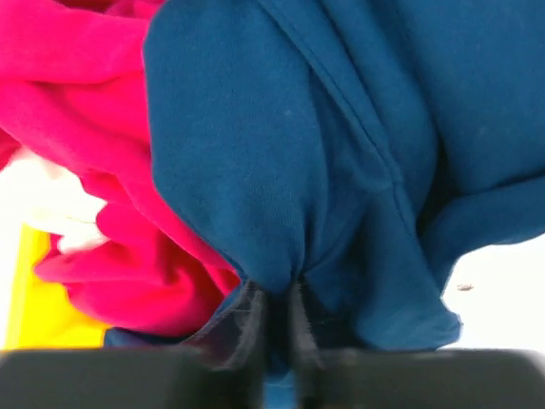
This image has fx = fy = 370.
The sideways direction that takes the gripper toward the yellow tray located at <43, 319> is left.
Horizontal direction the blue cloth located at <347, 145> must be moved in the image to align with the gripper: left.
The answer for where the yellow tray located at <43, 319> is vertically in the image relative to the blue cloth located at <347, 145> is down.
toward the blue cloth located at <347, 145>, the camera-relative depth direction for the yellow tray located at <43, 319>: closer
